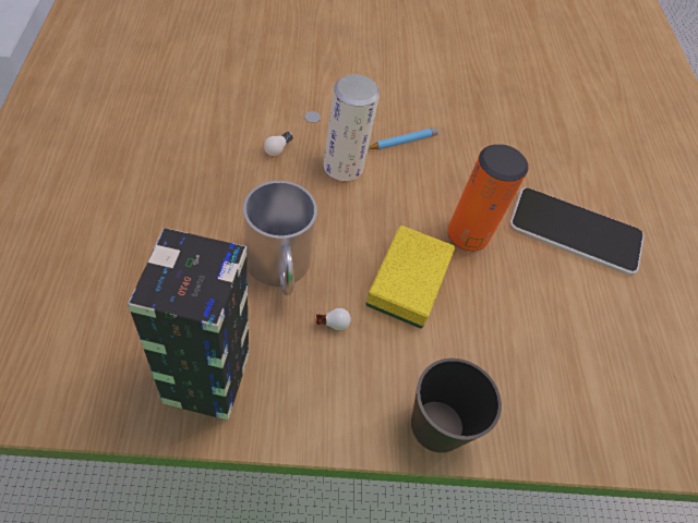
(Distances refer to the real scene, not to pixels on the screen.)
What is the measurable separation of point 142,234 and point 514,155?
42.9 centimetres

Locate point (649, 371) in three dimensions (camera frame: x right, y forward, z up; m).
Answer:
(0.326, 0.677, -0.119)

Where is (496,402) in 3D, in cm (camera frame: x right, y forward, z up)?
(13.3, 54.9, -12.7)

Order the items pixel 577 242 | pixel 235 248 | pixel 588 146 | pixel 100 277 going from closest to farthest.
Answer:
pixel 235 248
pixel 100 277
pixel 577 242
pixel 588 146

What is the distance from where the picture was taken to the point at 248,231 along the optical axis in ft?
2.027

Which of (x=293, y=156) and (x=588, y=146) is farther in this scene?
(x=588, y=146)

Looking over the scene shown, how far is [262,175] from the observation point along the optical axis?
766 mm

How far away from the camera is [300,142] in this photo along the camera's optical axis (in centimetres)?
80.9

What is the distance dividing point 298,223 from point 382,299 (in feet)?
0.434

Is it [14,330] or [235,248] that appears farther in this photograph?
[14,330]

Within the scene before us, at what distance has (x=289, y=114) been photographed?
836mm

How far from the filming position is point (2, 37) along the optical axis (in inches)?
57.50

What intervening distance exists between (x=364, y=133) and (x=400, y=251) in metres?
0.148

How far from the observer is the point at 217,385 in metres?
0.510

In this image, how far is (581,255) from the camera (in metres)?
0.751

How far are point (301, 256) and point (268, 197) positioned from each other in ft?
0.251

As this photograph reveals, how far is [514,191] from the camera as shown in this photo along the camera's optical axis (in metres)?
0.652
